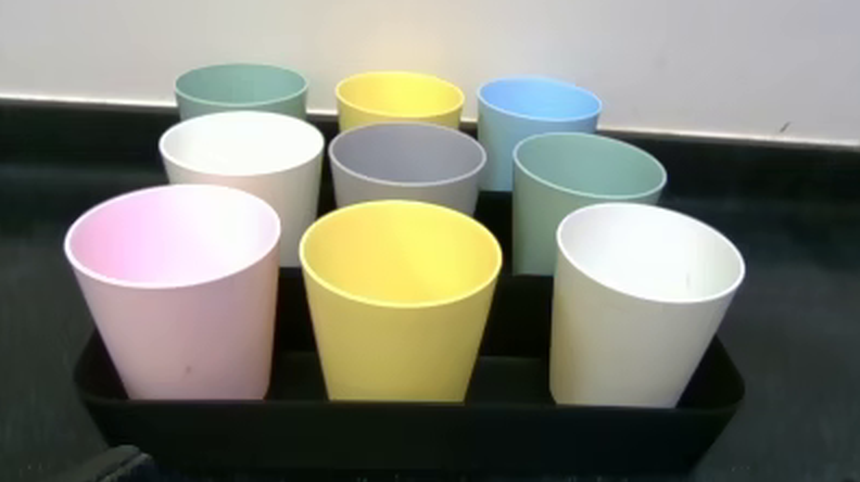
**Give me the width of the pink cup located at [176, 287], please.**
About 6.4 cm.

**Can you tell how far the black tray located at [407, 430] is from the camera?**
About 26.5 cm.

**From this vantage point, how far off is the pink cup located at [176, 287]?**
About 22.8 cm.

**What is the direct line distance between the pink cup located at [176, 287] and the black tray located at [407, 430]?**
About 9.7 cm.

